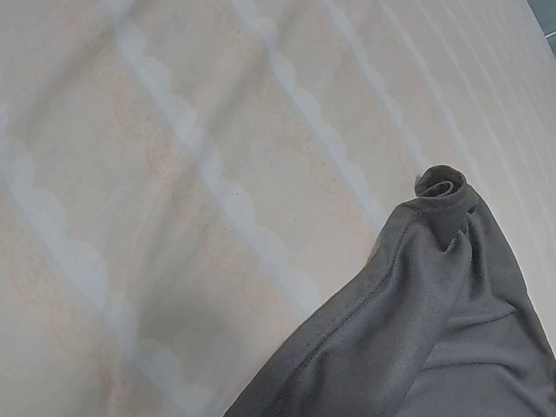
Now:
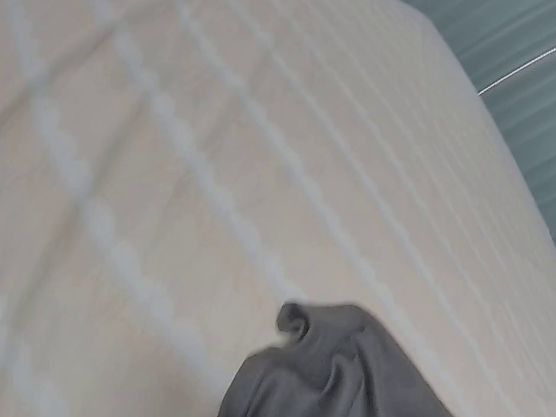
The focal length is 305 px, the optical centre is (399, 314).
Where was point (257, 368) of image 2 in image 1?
[403, 218]
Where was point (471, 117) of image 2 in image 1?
[541, 57]
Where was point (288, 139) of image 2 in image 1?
[416, 45]
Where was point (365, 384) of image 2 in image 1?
[472, 256]
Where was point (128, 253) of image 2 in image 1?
[311, 101]
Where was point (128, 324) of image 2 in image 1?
[312, 156]
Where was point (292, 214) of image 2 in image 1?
[423, 106]
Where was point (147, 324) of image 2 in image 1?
[327, 160]
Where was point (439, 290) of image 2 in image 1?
[520, 200]
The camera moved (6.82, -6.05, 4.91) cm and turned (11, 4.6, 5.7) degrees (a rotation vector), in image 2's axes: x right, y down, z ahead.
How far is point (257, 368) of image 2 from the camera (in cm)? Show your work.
Same point in image 1: (403, 218)
Lens distortion: too large to triangulate
Estimated depth ~ 16.9 cm
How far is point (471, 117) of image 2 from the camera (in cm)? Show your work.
Same point in image 1: (541, 57)
Lens distortion: too large to triangulate
Estimated depth ~ 74.2 cm
